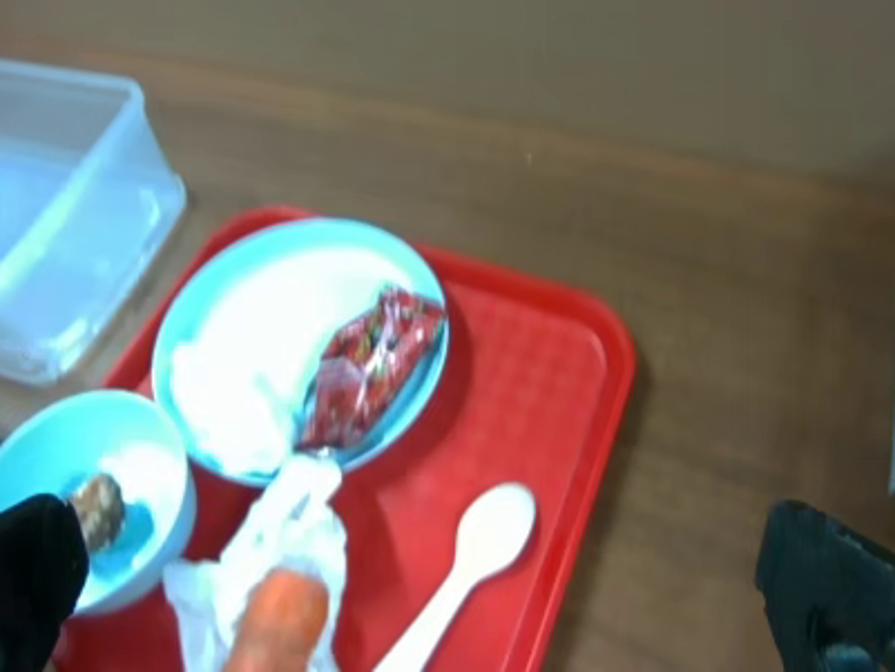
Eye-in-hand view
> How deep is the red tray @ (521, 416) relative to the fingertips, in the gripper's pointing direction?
10.6 inches.
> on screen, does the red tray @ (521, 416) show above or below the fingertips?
Above.
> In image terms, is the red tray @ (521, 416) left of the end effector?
No
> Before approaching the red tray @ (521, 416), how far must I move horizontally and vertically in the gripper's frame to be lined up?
Right: 2.3 inches, down: 7.0 inches.
